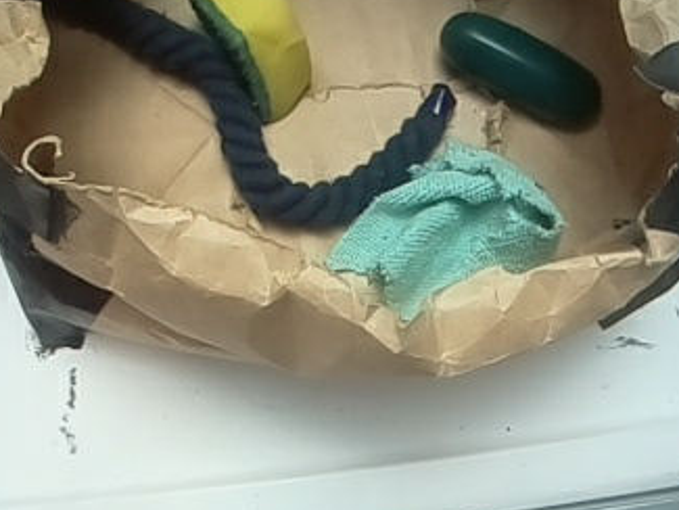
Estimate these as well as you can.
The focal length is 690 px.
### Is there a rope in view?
Yes, there is.

### Point (510, 226) from the cloth at (454, 226), distance (centimeters)? A rough figure will do.
About 2 centimeters apart.

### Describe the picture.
A crumpled brown paper container on a white surface holds a dark blue rope, a teal cloth, a dark green rounded object and a yellow and green item.

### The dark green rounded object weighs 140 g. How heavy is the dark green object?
140 g

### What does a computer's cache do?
It keeps frequently used data close at hand so it can be accessed faster.

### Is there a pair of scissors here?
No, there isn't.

